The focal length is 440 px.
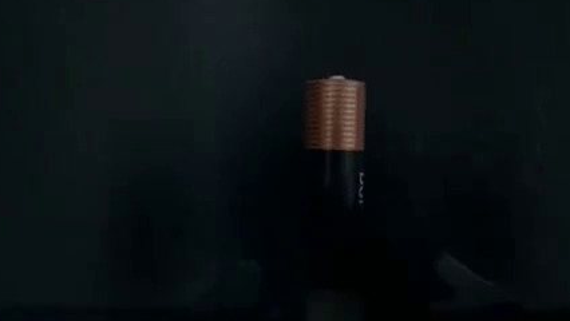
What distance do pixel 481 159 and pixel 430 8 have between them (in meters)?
0.041

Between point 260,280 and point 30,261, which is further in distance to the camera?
point 30,261

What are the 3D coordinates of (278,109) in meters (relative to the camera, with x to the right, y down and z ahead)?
(-0.002, -0.014, 0.117)

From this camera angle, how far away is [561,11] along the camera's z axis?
10.8 centimetres

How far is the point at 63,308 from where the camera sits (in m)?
0.117

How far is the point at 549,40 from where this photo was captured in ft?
0.354

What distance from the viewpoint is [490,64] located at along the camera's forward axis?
0.109m

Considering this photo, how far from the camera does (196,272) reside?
0.119 m

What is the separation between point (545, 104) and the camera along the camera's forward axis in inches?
4.30

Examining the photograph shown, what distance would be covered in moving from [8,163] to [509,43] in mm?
135

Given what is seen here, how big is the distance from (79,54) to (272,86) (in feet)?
0.170

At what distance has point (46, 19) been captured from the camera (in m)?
0.113

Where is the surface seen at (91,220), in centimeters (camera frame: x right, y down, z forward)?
(-5.1, 1.6, 11.5)

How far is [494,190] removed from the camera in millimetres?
111

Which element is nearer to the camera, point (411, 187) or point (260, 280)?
point (260, 280)

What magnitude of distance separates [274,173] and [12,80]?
0.244 ft

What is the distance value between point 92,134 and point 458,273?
0.094 m

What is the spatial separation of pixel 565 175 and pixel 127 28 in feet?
0.391

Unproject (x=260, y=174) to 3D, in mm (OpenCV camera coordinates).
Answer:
(-7, 4, 118)

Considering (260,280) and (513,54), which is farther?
(513,54)

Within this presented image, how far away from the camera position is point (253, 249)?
0.119 meters
